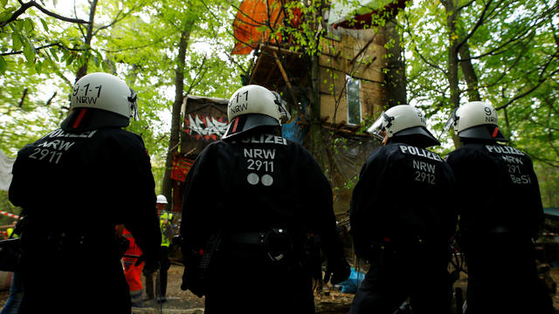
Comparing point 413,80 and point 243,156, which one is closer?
point 243,156

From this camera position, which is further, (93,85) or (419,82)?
(419,82)

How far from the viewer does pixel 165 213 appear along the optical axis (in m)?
10.3

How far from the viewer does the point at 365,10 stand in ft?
27.8

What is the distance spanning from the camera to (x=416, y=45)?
7762 mm

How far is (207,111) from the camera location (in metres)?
13.9

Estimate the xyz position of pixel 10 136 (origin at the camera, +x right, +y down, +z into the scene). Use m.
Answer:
(-11.67, -0.89, 13.11)

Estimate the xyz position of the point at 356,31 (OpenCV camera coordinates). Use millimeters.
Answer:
(3661, -5936, 14289)

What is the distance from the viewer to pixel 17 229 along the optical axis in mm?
2145

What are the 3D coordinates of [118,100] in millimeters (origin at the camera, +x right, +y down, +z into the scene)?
(-1315, -460, 2463)

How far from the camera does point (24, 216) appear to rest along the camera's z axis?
2.21 m

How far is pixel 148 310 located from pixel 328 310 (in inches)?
127

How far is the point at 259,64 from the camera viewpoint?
12609 mm

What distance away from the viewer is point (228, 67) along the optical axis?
1603 centimetres

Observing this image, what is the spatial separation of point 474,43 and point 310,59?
5.90 meters

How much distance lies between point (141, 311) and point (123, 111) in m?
4.20

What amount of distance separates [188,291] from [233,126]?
6766 millimetres

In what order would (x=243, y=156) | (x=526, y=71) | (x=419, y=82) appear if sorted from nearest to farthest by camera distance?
(x=243, y=156) < (x=526, y=71) < (x=419, y=82)

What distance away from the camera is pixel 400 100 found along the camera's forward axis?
1171 centimetres

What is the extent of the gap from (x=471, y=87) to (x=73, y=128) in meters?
8.73

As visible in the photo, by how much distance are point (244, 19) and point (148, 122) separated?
640 centimetres

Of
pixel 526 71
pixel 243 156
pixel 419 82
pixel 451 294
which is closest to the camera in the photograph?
pixel 243 156

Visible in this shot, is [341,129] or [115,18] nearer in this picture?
[115,18]
